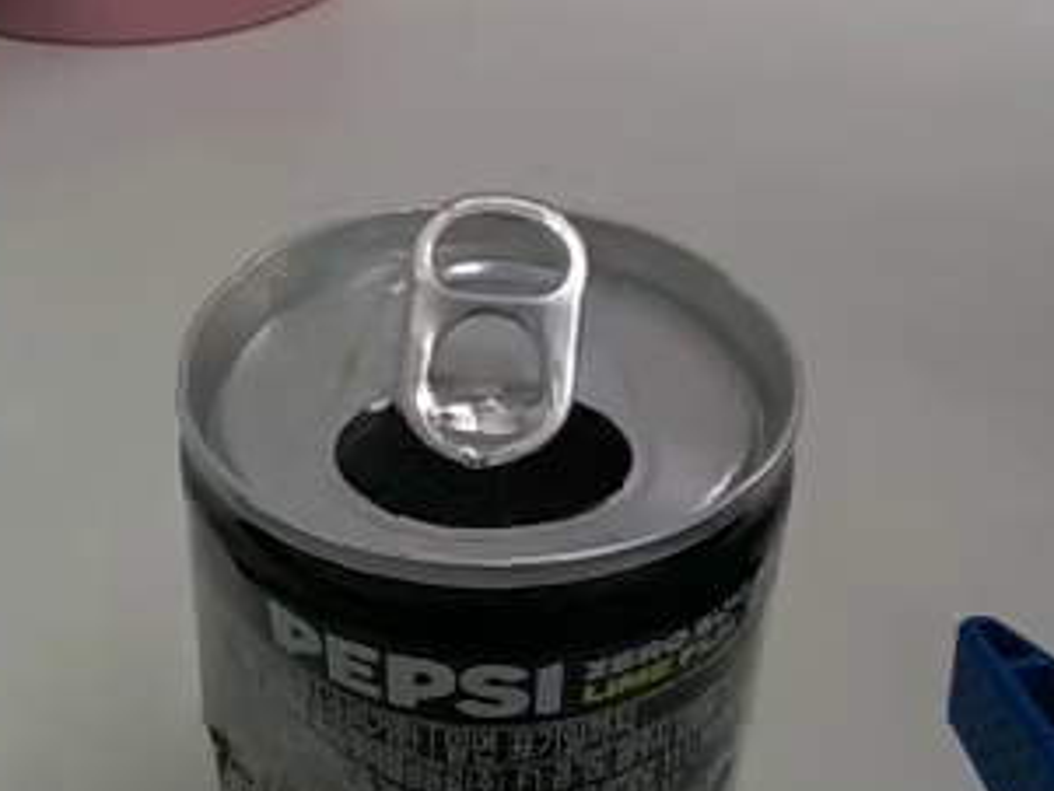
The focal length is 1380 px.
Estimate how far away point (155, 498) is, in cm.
26.2
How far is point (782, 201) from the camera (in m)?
0.359
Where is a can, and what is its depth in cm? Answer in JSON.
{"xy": [481, 582], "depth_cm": 9.7}
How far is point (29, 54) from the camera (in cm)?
44.5
